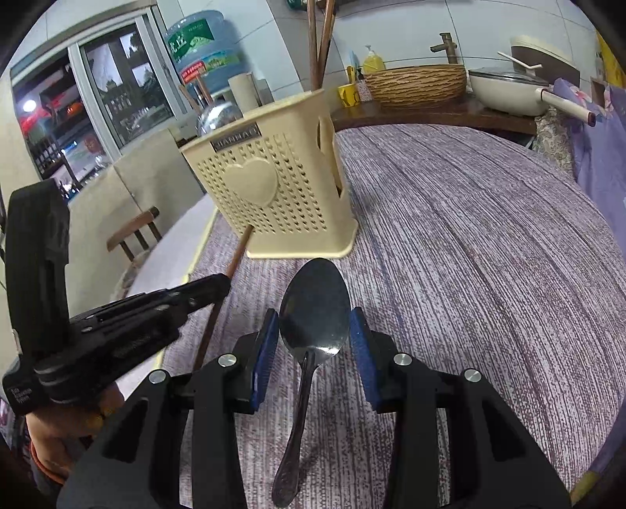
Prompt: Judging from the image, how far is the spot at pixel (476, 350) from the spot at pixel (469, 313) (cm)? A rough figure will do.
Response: ~3 centimetres.

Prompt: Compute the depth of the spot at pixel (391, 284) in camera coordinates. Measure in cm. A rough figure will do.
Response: ~20 centimetres.

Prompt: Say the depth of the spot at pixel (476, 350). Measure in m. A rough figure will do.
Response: ~0.13 metres.

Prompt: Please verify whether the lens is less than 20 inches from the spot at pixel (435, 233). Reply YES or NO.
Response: YES.

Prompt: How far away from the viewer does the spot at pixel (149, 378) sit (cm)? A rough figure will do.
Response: ~6 centimetres.

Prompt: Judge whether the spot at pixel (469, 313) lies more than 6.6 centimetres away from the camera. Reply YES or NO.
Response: YES.

